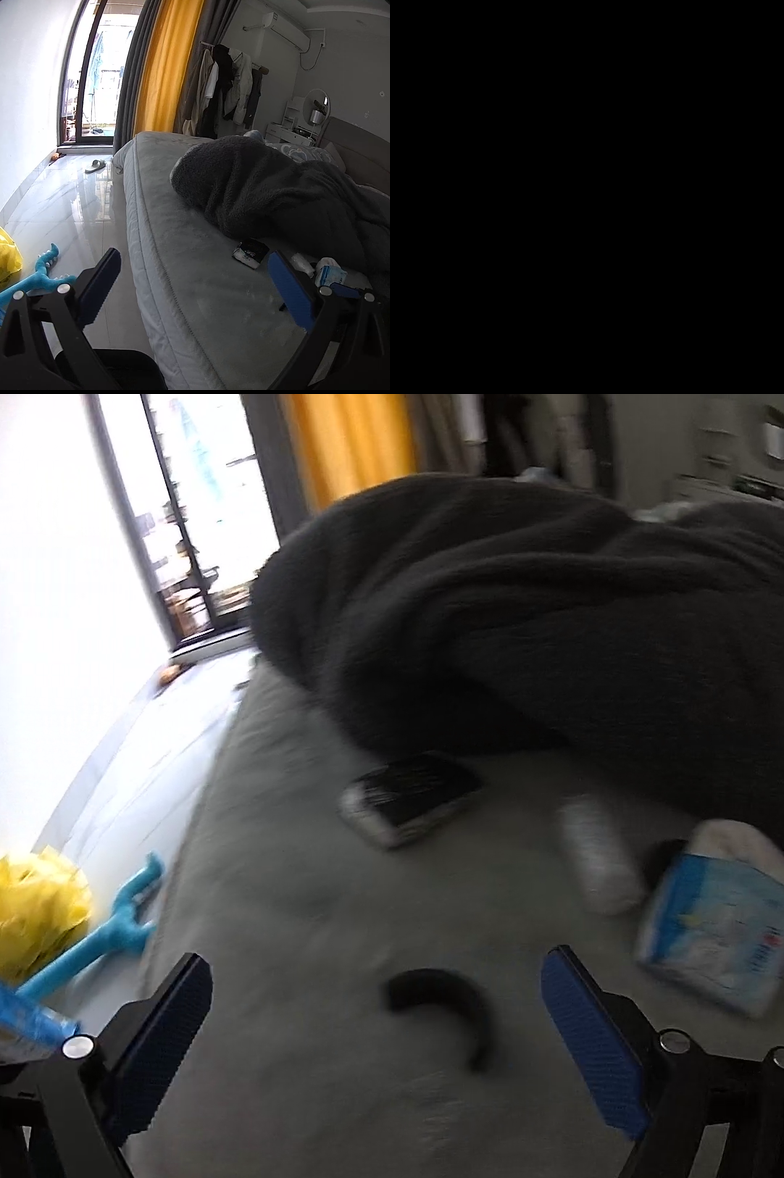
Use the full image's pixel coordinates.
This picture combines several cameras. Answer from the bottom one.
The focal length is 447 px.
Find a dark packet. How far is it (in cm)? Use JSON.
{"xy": [414, 797], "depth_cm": 25.0}
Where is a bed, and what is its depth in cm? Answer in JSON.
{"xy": [304, 1174], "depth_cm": 12.6}
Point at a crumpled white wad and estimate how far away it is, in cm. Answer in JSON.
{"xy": [598, 861], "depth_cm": 18.4}
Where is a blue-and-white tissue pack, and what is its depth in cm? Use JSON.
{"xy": [725, 927], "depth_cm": 13.6}
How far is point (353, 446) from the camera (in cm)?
126.1
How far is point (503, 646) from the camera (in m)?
0.212
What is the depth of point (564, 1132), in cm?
12.2
